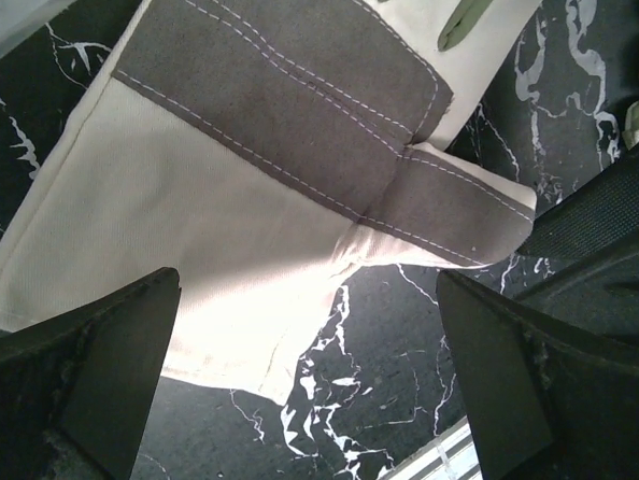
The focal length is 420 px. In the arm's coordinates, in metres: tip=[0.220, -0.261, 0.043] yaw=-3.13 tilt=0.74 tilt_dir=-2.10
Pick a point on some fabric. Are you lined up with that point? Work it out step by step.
Fabric: at (254, 168)
Going straight down, the gripper lands at: (283, 259)
Offset right in the picture ≈ -0.011 m
Offset up in the picture ≈ 0.036 m
Picture right, in the arm's axes = (cos(yaw), sin(yaw)) = (cos(-3.13), sin(-3.13)) = (-1.000, -0.012)
Picture up, in the arm's axes = (-sin(yaw), cos(yaw)) = (0.012, -1.000)
Move = offset right × picture right + offset up × picture up = -0.011 × (-1.000, -0.012) + 0.036 × (0.012, -1.000) = (0.011, -0.036) m
Target = tip + move = (0.220, -0.261) + (0.011, -0.036) = (0.231, -0.297) m
Distance to move = √(0.011² + (-0.036)²) = 0.038 m
Lined up (within 0.02 m)? 0.038 ≥ 0.02, so no
